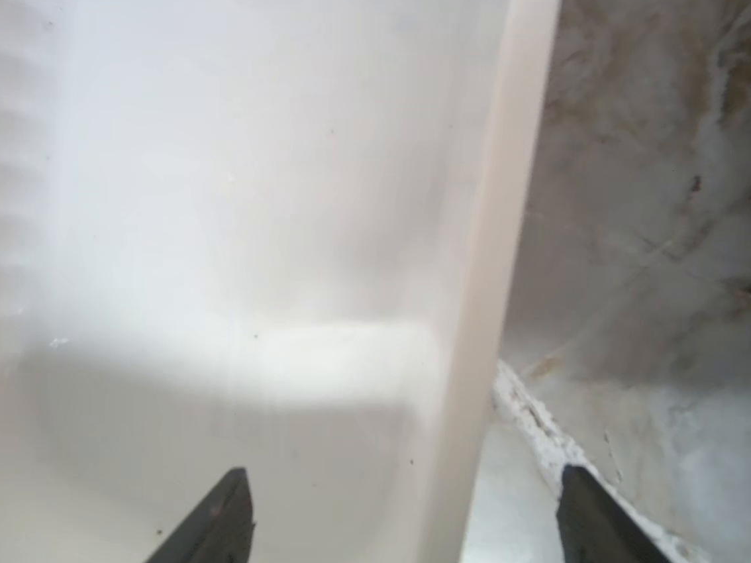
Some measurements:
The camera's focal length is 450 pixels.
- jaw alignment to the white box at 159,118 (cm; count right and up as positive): -7.5, 5.9
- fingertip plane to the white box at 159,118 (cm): 7.1
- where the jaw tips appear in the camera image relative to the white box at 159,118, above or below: below
